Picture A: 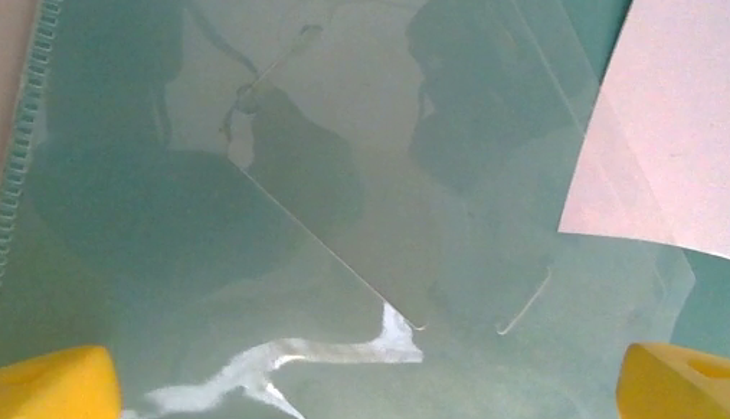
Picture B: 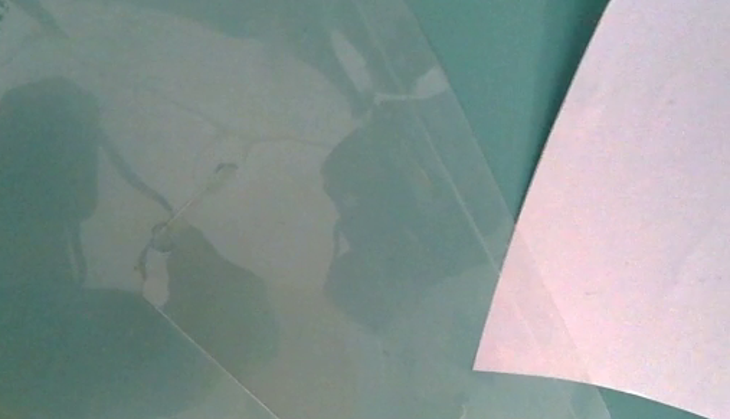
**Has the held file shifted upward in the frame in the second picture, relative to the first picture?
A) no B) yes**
A)

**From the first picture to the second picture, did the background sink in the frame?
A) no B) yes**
B)

